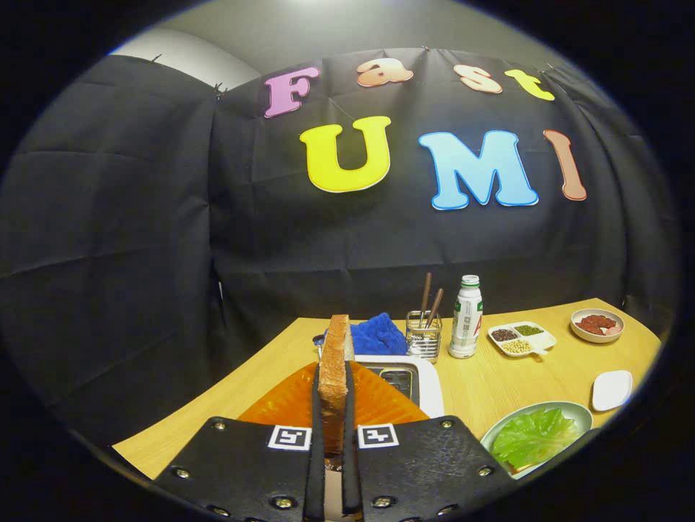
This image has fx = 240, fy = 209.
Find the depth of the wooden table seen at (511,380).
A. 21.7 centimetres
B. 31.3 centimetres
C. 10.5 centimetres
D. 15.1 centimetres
B. 31.3 centimetres
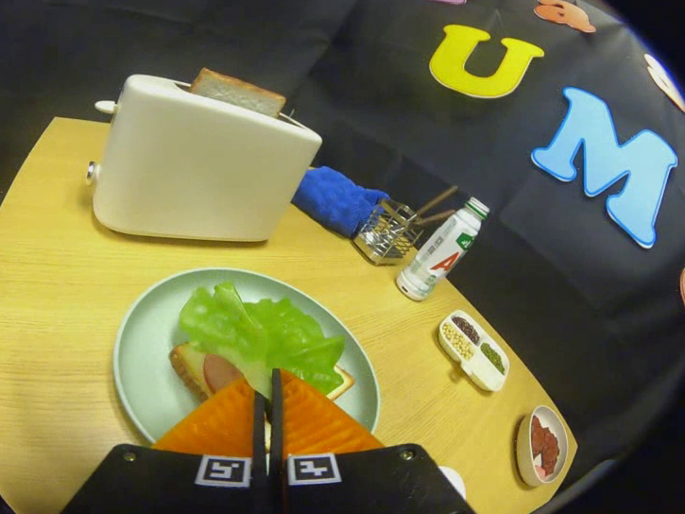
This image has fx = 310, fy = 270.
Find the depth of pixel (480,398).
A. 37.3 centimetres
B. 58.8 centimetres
A. 37.3 centimetres
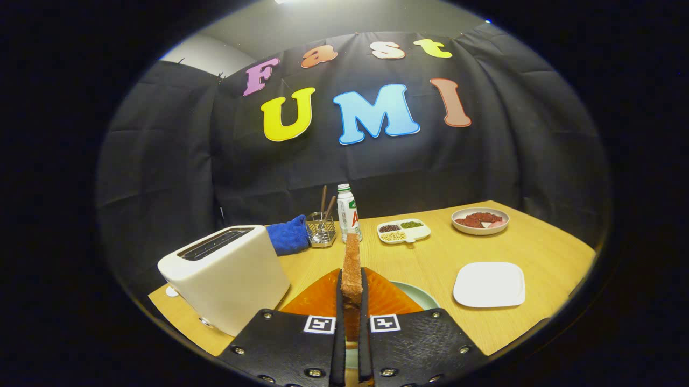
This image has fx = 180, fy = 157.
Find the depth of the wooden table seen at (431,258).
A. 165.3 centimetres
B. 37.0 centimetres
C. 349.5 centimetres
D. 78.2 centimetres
B. 37.0 centimetres
